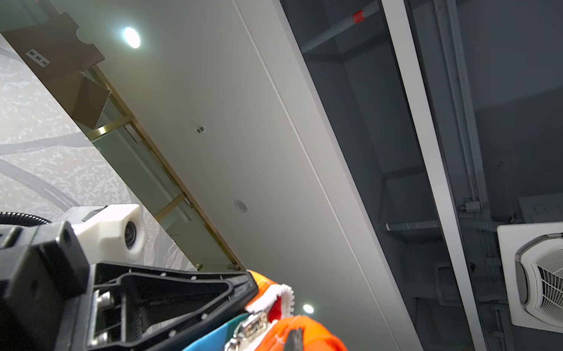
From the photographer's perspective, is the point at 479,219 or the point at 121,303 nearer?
the point at 121,303

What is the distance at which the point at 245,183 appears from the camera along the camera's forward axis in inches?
84.60

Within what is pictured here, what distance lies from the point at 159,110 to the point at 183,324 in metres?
2.307

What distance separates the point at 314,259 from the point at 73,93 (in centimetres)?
203.8

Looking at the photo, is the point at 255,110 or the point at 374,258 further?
the point at 374,258

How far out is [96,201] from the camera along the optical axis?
601 millimetres

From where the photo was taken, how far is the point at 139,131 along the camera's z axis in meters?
2.402

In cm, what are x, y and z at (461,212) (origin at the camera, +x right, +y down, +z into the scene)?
(136.5, 26.3, 180.4)

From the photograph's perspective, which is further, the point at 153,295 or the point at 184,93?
the point at 184,93

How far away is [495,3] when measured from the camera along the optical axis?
1576mm

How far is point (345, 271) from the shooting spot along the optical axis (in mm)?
2143

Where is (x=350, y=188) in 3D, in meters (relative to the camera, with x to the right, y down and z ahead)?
(0.473, 0.087, 1.699)

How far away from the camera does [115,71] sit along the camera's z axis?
2.152 meters

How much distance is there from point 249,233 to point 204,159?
0.780 metres

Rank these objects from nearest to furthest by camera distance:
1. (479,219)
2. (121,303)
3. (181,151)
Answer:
(121,303), (479,219), (181,151)

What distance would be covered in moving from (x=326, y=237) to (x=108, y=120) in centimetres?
202.0

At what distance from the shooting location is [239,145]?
195.9 cm

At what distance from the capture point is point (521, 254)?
1412 millimetres

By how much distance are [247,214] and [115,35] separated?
1574 mm

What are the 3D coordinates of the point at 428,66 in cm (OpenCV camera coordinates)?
(89.5, -61.3, 152.5)

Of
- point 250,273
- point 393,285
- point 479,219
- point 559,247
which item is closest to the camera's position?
point 250,273

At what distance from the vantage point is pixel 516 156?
6.212 feet

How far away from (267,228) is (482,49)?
2.061 m
